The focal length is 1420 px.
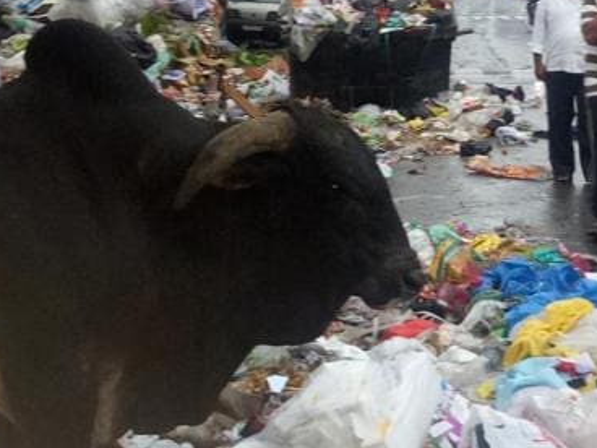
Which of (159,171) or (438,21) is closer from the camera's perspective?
(159,171)

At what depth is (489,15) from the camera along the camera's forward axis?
51.9 meters

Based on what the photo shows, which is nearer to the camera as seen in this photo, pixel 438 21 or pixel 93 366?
pixel 93 366

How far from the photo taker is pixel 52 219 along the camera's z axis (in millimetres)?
3869

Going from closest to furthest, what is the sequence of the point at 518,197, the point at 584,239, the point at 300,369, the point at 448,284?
the point at 300,369
the point at 448,284
the point at 584,239
the point at 518,197

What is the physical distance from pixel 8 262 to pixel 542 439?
229 cm

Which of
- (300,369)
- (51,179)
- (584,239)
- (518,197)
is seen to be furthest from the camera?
(518,197)

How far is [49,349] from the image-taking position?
3839 millimetres

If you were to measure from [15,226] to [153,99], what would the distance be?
0.65m

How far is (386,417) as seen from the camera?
4920 mm

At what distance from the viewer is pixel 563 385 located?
18.5 feet

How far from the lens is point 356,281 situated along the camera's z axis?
14.3ft

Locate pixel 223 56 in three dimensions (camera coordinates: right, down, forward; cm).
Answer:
(-72, -161, 1366)

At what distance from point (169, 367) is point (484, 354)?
97.2 inches

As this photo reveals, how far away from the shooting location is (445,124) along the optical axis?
15.7 metres

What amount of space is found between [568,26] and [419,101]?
206 inches

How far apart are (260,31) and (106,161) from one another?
1115 inches

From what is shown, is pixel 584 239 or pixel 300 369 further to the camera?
pixel 584 239

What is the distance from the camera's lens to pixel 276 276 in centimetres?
430

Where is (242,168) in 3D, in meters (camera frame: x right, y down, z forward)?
(-0.16, -0.16, 4.08)

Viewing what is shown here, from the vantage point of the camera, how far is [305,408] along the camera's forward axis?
5.02 meters

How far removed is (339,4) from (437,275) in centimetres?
1156

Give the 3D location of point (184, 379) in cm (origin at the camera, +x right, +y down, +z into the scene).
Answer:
(-34, 46, 422)
